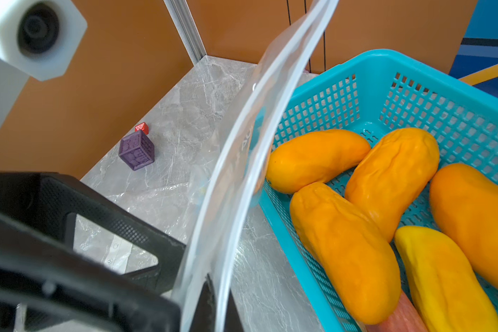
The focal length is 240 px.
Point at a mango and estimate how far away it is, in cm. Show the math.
Pixel: (345, 247)
Edges: (323, 267), (380, 229)
Size in pixels = sqrt((380 - 323)^2 + (267 - 229)^2) = 69 px
Actual size: about 6.3 cm
Distance = focal length * actual size / size in pixels = 240 * 6.3 / 69 = 21.9 cm
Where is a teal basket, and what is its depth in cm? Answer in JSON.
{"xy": [436, 96], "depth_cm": 29.1}
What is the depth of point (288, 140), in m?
0.361
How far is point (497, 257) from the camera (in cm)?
21.5
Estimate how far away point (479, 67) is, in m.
0.353
